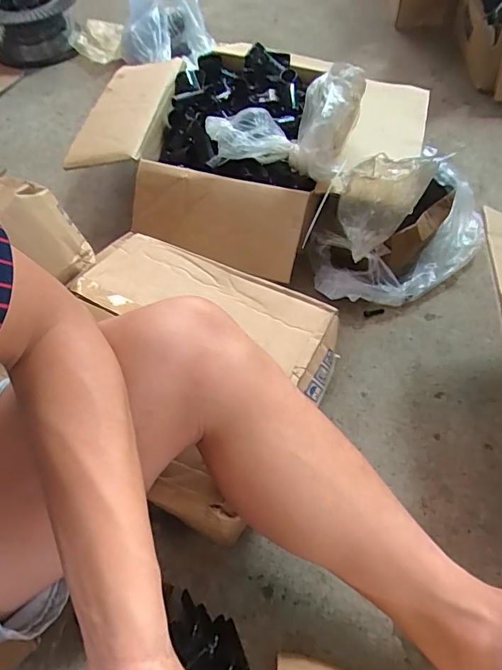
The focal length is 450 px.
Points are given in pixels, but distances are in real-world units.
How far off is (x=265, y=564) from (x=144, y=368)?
295 mm

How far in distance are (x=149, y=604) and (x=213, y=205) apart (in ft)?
1.78

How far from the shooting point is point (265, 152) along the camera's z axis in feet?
2.17

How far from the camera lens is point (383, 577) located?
38.5 cm

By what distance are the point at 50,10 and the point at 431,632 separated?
63.14 inches

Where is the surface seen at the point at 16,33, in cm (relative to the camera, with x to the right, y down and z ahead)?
(-62.8, -80.6, 119.5)

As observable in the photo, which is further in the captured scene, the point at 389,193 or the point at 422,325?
the point at 422,325

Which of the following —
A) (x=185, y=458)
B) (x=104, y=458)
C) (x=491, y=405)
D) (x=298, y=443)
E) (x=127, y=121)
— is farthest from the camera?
(x=127, y=121)

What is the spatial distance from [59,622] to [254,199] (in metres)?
0.58

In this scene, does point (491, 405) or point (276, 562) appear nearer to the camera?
point (276, 562)

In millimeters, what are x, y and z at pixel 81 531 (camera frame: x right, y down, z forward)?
(-105, 121, 276)

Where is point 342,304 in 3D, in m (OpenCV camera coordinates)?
(0.140, -0.046, 0.683)

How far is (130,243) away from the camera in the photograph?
62.8 centimetres

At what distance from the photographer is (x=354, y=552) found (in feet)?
1.25

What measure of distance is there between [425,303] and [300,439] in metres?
0.39

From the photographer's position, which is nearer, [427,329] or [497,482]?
[497,482]

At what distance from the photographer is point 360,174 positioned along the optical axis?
55.5 cm

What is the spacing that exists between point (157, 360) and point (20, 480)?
0.15 m

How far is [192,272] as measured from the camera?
591 mm

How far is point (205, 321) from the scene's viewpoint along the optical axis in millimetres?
383

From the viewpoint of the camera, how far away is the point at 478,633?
374 millimetres

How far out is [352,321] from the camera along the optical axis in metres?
0.67

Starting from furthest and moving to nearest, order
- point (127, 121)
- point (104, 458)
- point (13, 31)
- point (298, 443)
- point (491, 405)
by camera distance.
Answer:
1. point (13, 31)
2. point (127, 121)
3. point (491, 405)
4. point (298, 443)
5. point (104, 458)
